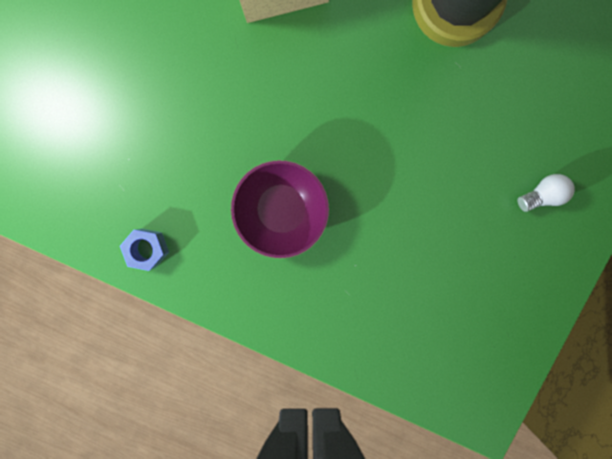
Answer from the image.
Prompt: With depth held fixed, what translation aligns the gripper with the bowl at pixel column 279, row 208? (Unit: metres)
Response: The move is 0.030m to the left and 0.044m up.

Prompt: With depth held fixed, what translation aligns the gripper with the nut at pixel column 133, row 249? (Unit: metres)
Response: The move is 0.183m to the left and 0.003m up.

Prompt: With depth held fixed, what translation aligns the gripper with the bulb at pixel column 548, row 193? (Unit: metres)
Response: The move is 0.240m to the right and 0.061m up.

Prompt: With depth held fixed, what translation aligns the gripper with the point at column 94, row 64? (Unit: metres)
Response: The move is 0.222m to the left and 0.194m up.

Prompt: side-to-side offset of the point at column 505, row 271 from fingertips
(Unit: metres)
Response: Just about 0.213m to the right.

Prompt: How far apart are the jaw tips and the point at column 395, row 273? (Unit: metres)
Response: Something like 0.341m.

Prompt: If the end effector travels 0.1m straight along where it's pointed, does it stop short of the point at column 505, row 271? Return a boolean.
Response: true

